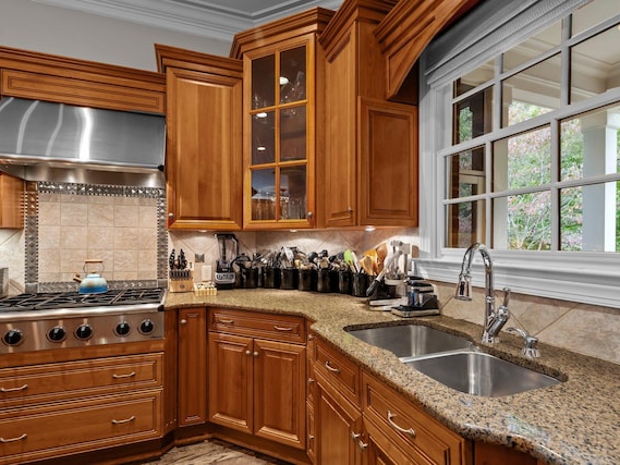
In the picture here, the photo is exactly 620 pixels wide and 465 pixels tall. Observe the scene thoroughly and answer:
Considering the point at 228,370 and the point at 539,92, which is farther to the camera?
the point at 228,370

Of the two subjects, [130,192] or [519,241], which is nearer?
[519,241]

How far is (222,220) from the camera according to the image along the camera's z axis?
2.54m

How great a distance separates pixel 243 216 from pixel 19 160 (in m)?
1.36

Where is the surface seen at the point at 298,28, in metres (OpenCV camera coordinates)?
(-0.08, -1.35, 2.28)

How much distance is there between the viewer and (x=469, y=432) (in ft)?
2.54

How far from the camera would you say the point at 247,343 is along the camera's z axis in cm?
206

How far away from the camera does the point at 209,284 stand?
2478mm

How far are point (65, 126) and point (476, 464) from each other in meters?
2.63

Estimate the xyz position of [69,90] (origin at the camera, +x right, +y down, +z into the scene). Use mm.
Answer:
(-1613, -947, 2248)

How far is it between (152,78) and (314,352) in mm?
2186

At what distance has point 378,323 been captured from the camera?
5.36 ft

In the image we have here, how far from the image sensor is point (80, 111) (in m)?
2.24

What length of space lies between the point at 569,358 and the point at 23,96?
10.4 feet

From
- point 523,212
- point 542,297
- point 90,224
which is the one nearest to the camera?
point 542,297

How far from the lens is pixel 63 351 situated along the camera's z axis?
73.7 inches

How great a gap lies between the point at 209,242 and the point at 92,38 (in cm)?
181

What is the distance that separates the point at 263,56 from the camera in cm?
243

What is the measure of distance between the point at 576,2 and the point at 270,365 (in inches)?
84.5

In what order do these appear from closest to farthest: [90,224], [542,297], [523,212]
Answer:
[542,297]
[523,212]
[90,224]

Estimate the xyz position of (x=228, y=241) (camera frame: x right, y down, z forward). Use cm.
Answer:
(-69, 7, 288)

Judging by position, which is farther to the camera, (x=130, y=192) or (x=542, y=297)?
(x=130, y=192)

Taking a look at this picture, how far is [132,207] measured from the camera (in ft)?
8.58
